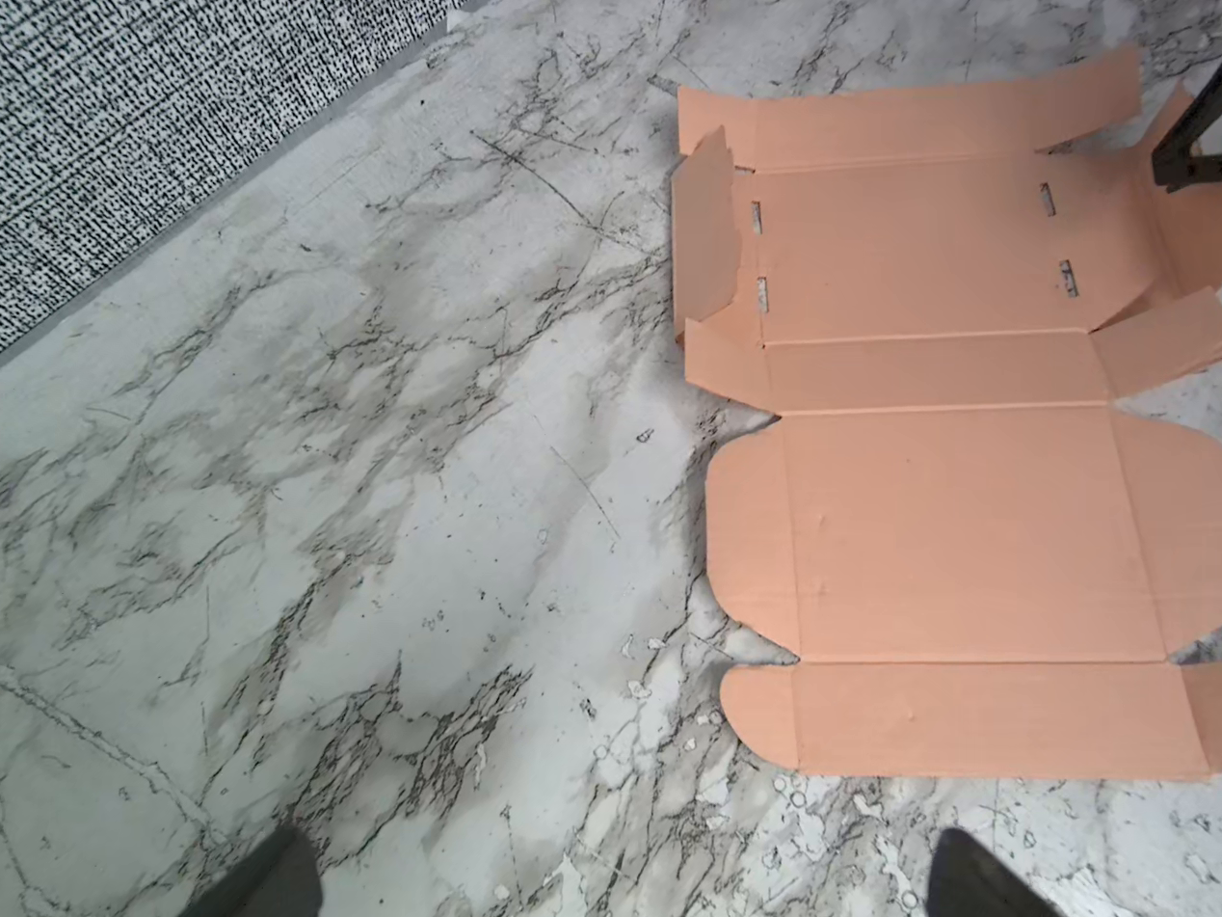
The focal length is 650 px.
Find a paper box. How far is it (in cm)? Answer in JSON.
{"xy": [980, 540], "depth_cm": 27.2}
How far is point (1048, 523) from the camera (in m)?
0.27
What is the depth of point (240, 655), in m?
0.28
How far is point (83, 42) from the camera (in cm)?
33.1
